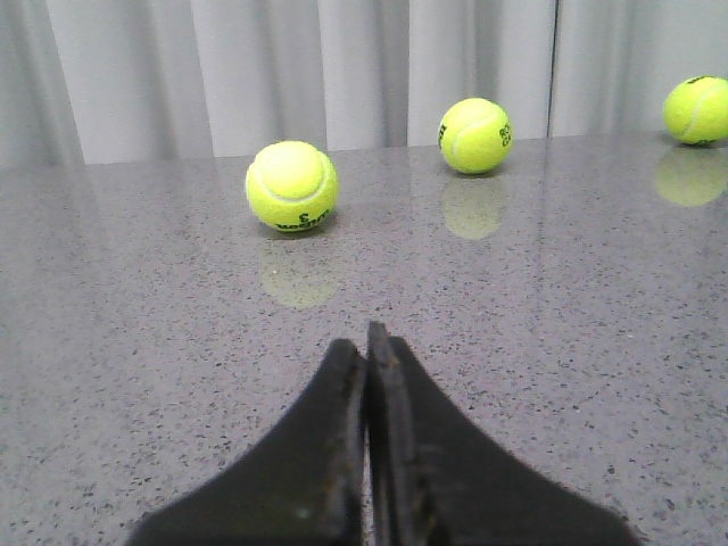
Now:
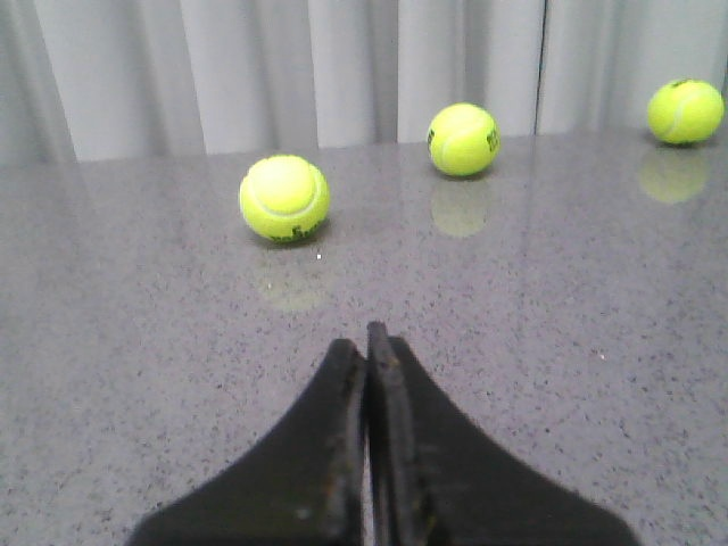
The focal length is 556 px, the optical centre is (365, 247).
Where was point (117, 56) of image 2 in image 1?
[128, 57]
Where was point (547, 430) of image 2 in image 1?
[573, 406]
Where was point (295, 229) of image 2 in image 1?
[302, 216]
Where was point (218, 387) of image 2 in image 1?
[218, 365]
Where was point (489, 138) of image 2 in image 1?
[502, 132]
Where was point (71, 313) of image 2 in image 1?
[67, 297]
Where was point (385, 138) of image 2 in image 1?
[395, 141]
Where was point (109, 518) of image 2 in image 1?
[94, 492]
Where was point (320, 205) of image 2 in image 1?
[328, 192]
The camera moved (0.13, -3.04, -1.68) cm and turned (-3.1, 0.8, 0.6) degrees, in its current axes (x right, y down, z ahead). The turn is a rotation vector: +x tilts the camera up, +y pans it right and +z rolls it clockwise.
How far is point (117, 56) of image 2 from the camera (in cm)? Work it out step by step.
In image 1: (128, 57)
Lens distortion: small
Corrected for the turn = (128, 57) rotated by (3.1, -0.8, -0.6) degrees = (112, 24)
Disparity in y = 24 - 56 = -32 px
Pixels from centre = 24 - 247 = -223 px
Depth = (focal length * move down - pixels from centre * move ahead) / disparity = (556 * (-3.04) - (-223) * (-1.68)) / (-32) = (-1690.24 - 374.64) / (-32) = -2064.88 / (-32) = 64.5 cm
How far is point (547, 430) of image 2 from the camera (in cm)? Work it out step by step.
In image 1: (573, 406)
Lens distortion: small
Corrected for the turn = (573, 406) rotated by (3.1, -0.8, -0.6) degrees = (563, 371)
Disparity in y = 371 - 430 = -59 px
Pixels from centre = 371 - 247 = 124 px
Depth = (focal length * move down - pixels from centre * move ahead) / disparity = (556 * (-3.04) - 124 * (-1.68)) / (-59) = (-1690.24 - (-208.32)) / (-59) = -1481.92 / (-59) = 25.1 cm
